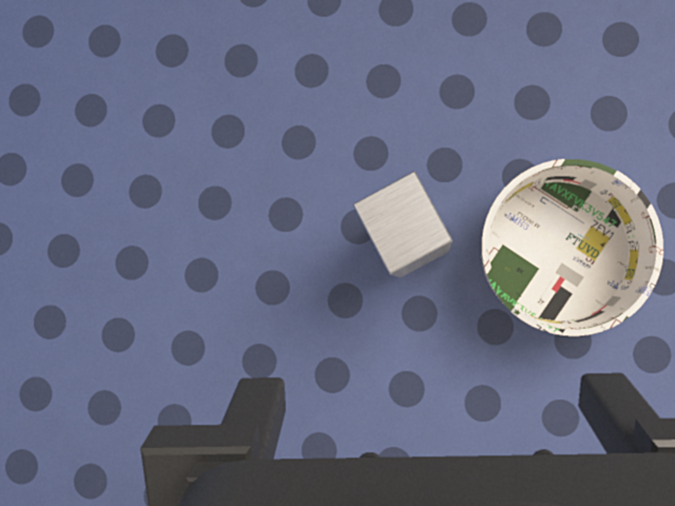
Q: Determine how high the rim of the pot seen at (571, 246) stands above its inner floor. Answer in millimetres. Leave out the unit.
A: 47
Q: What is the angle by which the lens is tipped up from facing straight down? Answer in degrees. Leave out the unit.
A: 10
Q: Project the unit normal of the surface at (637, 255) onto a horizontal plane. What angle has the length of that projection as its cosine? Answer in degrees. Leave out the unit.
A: 4
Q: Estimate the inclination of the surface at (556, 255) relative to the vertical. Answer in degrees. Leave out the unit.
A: 90
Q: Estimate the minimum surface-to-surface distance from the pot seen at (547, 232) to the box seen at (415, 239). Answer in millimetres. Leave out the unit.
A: 21
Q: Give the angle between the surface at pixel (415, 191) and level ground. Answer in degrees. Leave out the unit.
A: 0
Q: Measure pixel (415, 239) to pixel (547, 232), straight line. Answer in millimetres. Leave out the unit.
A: 140
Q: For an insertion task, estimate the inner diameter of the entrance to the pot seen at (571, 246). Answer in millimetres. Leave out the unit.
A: 105
